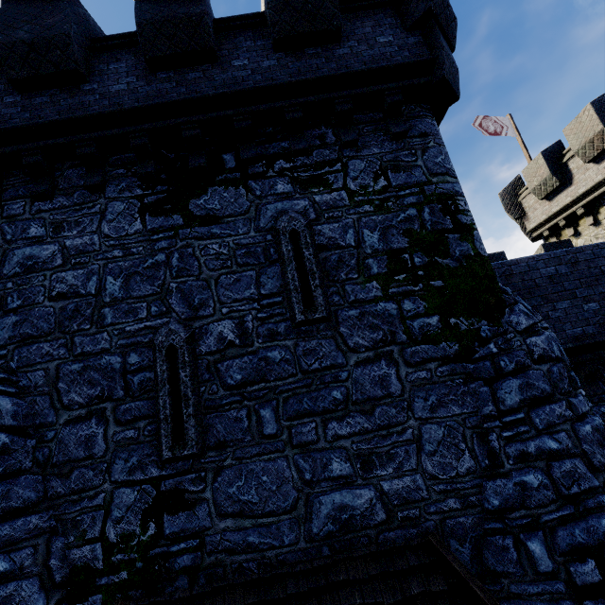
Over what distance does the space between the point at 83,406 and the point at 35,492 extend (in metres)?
1.27

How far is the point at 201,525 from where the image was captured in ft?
14.3

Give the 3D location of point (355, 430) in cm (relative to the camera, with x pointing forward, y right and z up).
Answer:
(465, 82, -197)

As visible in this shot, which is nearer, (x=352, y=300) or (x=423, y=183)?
(x=352, y=300)

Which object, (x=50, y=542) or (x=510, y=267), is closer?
(x=50, y=542)

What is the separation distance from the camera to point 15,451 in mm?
4508

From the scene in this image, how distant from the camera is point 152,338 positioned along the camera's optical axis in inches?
199

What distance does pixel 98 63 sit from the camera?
6086 mm

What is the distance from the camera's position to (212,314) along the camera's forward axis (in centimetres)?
518

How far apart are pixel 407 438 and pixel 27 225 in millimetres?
7705

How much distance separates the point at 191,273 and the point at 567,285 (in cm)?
949

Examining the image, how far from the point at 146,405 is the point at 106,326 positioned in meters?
1.54

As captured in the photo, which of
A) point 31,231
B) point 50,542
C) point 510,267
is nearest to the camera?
point 50,542

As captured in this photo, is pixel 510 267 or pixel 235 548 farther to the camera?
pixel 510 267

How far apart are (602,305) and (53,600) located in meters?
12.5

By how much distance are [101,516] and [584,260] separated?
1213cm

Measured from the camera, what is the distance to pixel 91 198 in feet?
19.1

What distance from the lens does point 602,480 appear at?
4.21 metres

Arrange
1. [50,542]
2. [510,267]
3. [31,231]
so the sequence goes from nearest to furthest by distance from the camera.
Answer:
[50,542] < [31,231] < [510,267]

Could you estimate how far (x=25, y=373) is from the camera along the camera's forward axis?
16.3 ft

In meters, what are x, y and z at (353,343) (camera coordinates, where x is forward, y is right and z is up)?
(5.01, 0.84, -0.68)

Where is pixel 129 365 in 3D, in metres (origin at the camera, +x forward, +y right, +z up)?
(4.97, -2.83, -1.03)

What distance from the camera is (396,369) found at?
4.89m
